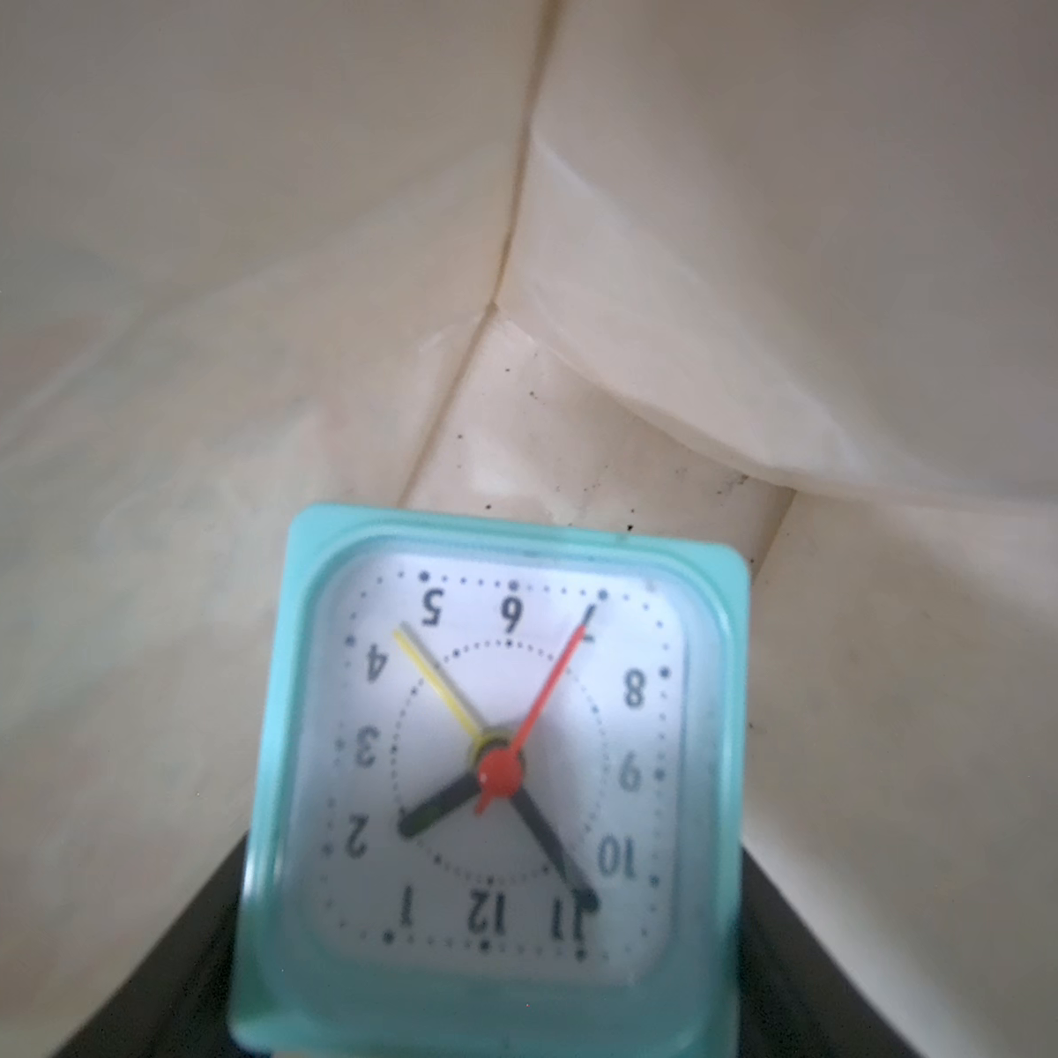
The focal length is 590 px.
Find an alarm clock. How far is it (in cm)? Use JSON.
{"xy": [489, 897], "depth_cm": 7.5}
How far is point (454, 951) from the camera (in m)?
0.073
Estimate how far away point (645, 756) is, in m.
0.078
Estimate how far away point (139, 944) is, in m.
0.249
